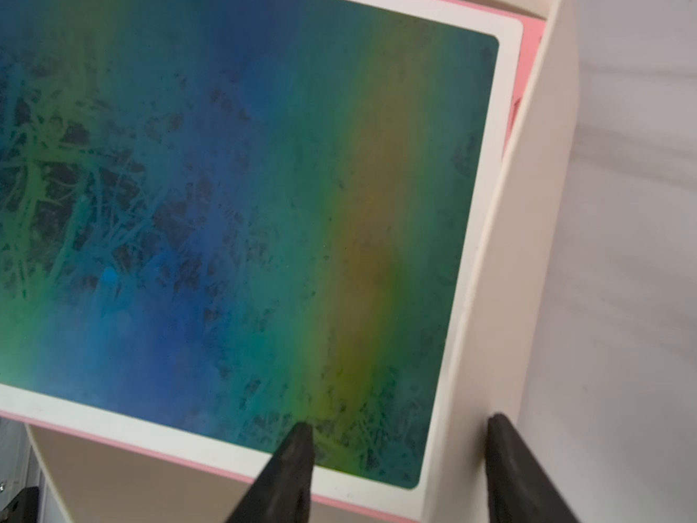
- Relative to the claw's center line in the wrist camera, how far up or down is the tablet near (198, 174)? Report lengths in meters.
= up by 0.053
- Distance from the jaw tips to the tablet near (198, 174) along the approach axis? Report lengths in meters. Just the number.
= 0.061
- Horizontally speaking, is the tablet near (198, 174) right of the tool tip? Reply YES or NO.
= NO
